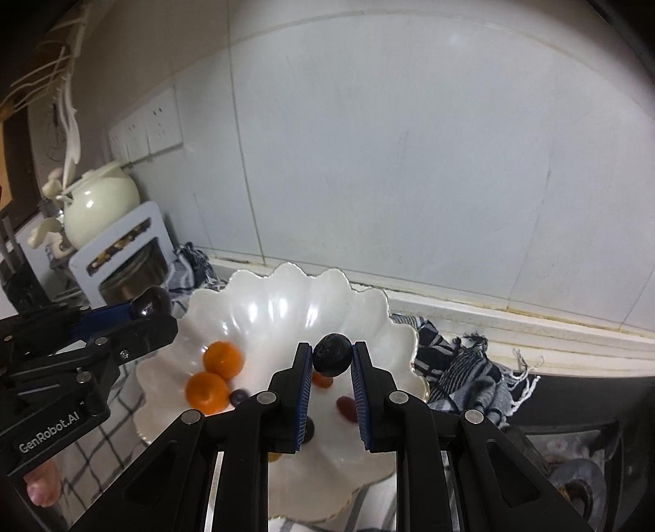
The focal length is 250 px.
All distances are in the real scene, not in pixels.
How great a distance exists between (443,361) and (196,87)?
44.8cm

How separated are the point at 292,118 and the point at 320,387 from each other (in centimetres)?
28.3

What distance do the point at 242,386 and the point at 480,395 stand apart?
0.250m

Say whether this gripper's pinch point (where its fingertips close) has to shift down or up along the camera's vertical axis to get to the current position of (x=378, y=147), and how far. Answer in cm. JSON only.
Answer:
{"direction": "up", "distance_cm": 16.3}

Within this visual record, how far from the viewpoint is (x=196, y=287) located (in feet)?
1.220

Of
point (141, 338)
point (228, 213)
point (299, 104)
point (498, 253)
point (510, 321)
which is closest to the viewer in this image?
point (141, 338)

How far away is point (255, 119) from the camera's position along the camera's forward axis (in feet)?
0.752

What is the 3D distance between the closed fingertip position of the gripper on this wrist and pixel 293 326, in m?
0.185

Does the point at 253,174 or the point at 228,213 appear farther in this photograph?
the point at 228,213

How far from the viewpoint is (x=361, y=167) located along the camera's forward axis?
0.232 metres

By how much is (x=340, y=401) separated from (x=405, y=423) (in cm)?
17.9

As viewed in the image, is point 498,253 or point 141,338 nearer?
point 141,338

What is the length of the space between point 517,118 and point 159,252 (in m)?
0.530

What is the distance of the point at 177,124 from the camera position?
9.95 inches

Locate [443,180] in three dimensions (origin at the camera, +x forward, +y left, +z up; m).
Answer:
(0.210, -0.107, 0.096)

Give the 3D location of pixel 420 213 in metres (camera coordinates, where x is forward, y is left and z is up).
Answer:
(0.241, -0.091, 0.069)

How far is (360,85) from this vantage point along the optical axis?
0.584 feet

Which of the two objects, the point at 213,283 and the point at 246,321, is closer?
the point at 246,321

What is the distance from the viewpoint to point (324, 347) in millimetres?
118

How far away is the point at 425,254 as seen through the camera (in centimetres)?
26.9

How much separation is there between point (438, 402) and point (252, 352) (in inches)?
8.57

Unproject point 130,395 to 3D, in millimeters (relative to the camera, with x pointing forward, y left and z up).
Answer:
(229, 268, -152)

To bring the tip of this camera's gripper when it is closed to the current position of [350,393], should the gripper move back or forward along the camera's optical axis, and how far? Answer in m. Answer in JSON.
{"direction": "forward", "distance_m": 0.112}

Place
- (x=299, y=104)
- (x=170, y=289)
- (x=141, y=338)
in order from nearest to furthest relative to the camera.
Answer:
(x=141, y=338), (x=299, y=104), (x=170, y=289)

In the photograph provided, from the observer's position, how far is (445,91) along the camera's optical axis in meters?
0.155

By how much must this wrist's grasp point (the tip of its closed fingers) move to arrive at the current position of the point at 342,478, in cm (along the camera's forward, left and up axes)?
(2.7, -0.8, -12.1)

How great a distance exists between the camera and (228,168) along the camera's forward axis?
0.281 m
